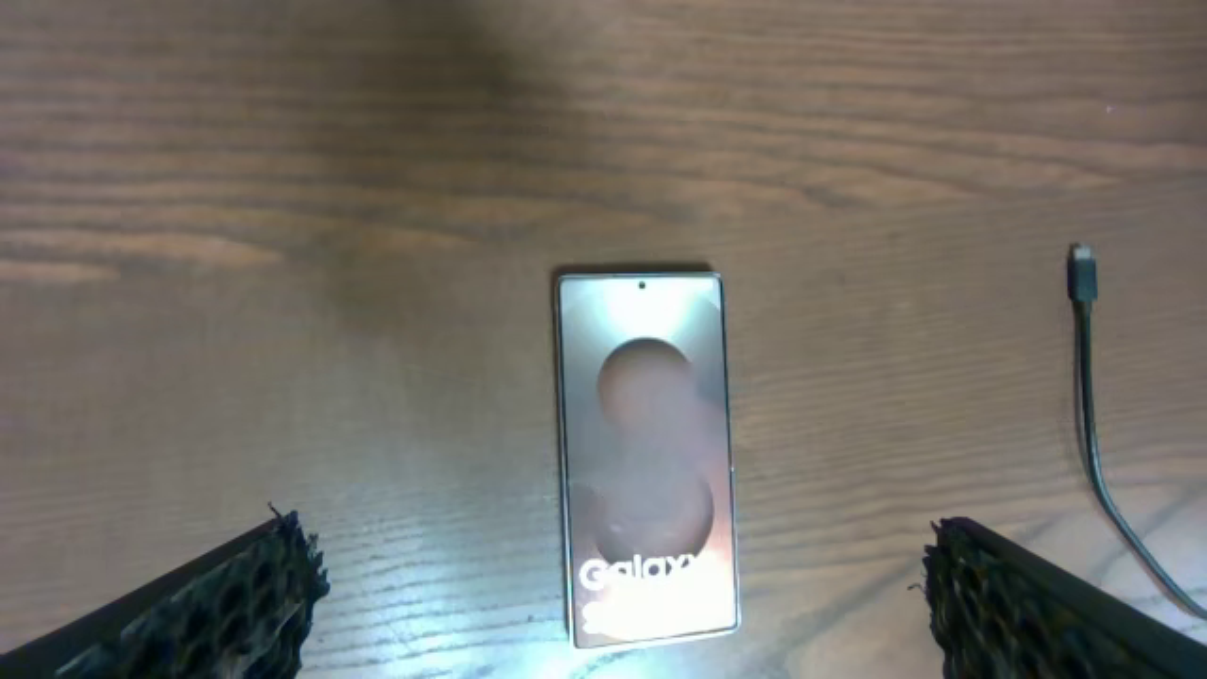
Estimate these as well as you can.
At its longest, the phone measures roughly sixteen centimetres.
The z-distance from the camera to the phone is twenty-seven centimetres.
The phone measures eight centimetres across.
